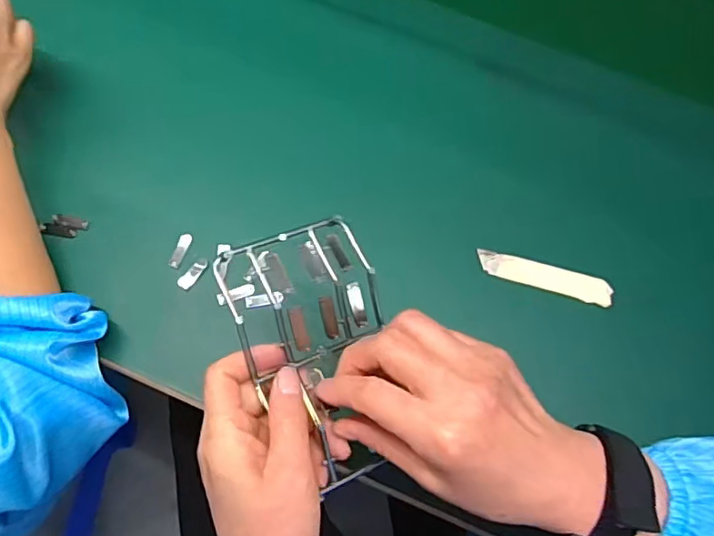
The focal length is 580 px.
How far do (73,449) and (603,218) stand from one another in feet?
1.470

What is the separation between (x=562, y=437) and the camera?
300 millimetres

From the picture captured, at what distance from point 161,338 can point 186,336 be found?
1.8cm

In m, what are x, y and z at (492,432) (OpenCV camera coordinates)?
(0.063, 0.078, 0.272)

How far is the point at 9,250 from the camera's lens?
0.374 meters

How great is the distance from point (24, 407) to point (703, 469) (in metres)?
0.391

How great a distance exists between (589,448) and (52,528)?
40.61 inches

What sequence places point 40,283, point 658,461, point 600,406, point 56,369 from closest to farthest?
1. point 658,461
2. point 56,369
3. point 40,283
4. point 600,406

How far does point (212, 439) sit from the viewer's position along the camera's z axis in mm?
283

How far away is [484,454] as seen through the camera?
0.879 feet

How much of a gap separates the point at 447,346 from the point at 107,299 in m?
0.263

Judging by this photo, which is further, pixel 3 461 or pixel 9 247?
pixel 9 247

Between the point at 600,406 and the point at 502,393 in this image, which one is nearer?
the point at 502,393

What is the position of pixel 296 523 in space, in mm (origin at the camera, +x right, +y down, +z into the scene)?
(-29, 124, 271)

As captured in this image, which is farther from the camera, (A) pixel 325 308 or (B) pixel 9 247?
(B) pixel 9 247

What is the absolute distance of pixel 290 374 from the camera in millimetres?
316

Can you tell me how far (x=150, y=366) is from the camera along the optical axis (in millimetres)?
408

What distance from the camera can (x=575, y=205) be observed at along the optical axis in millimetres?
493

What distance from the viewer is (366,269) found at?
345 millimetres

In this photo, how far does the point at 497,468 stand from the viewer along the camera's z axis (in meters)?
0.270

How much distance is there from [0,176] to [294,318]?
0.231 metres

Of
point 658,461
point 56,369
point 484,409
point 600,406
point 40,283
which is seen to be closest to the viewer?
point 484,409

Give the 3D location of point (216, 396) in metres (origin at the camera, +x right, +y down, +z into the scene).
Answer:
(-0.075, 0.068, 0.296)
